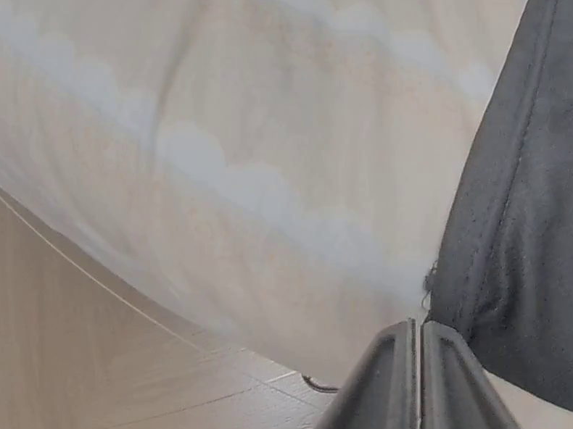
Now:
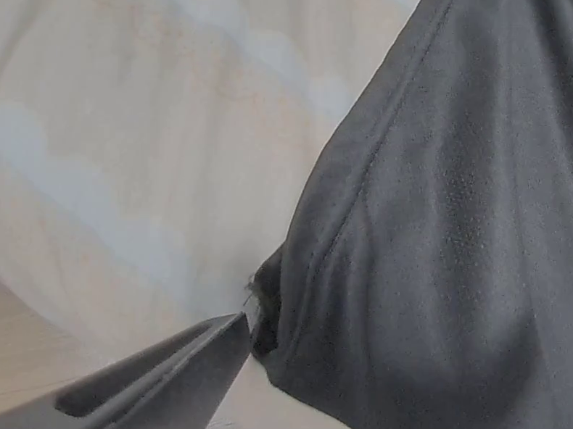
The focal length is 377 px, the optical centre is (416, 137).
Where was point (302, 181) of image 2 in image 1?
[470, 160]
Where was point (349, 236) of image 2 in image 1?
[518, 209]
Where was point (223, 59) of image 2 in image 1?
[374, 60]
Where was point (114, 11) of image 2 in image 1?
[263, 31]
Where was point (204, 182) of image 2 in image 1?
[380, 169]
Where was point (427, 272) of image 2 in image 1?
out of view
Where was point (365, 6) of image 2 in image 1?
out of view
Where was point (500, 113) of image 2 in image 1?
out of view
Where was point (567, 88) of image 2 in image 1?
out of view
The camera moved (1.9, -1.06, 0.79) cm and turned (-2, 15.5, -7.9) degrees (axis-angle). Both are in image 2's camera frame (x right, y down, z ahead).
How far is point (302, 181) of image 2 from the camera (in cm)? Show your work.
Match in image 1: (470, 160)
Lens distortion: small
Without the rotation = (470, 160) rotated by (2, -15.5, 7.9) degrees = (365, 147)
Parallax in x = 365 - 302 = 63 px
Pixels from centre = 365 - 416 = -51 px
Depth = (focal length * move right - pixels from centre * move ahead) / parallax = (377 * 1.9 - (-51) * 0.79) / 63 = (716.3 - (-40.29)) / 63 = 756.59 / 63 = 12.0 cm
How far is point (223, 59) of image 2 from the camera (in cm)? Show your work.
Match in image 1: (374, 60)
Lens distortion: too large to triangulate
Estimated depth ~ 11.7 cm
